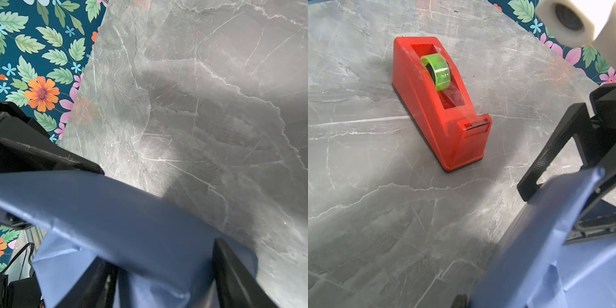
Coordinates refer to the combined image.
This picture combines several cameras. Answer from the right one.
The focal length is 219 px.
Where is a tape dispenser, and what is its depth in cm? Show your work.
Location: (426, 119)
Edge pixels: (411, 115), (463, 83)
Apparent span = √((463 − 411)² + (115 − 83)²) = 61 px
Real span ≈ 7.6 cm
Depth = focal length × real span / apparent span = 219 × 7.6 / 61 = 27.3 cm
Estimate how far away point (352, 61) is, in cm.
30.8
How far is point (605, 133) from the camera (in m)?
0.169
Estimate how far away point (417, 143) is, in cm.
27.8
